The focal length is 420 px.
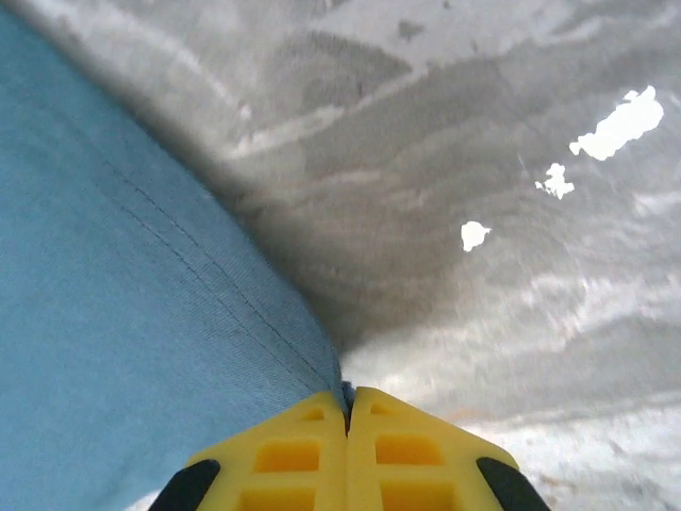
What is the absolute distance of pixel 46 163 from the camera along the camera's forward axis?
0.285 feet

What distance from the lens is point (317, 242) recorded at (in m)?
0.090

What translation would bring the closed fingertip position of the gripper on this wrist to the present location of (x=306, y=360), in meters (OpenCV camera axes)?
(-0.010, -0.010, 0.008)

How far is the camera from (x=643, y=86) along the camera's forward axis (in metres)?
0.065

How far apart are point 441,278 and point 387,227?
0.017 metres

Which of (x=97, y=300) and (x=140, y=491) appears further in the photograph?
(x=140, y=491)

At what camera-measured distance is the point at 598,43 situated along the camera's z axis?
6.3cm

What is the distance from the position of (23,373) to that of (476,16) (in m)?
0.154

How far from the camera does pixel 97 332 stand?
0.112 meters

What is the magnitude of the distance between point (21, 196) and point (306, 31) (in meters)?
0.075

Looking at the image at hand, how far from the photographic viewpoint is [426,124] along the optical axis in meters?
0.073

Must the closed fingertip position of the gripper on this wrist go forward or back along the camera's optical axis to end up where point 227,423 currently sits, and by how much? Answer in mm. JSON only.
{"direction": "forward", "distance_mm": 28}

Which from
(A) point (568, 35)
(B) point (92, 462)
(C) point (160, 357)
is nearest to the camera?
(A) point (568, 35)

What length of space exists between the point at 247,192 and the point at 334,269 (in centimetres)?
2.5

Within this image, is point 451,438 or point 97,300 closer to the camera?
point 451,438

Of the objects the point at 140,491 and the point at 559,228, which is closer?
the point at 559,228

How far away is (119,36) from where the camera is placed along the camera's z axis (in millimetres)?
73

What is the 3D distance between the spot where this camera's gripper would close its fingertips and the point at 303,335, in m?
0.020

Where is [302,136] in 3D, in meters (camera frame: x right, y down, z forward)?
(-0.007, -0.022, 0.078)

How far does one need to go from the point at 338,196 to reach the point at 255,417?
0.233 ft

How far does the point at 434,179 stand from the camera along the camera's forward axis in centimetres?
7.9

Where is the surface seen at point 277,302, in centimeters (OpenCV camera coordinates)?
(-1.5, 1.1, 9.6)

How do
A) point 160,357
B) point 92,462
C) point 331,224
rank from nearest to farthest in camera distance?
point 331,224 < point 160,357 < point 92,462

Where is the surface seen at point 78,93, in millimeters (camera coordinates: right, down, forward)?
(-50, -31, 78)

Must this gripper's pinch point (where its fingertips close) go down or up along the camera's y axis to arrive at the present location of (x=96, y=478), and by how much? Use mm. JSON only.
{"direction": "down", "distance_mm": 48}

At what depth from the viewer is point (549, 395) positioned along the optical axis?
10.5 cm

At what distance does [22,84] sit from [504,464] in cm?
10.8
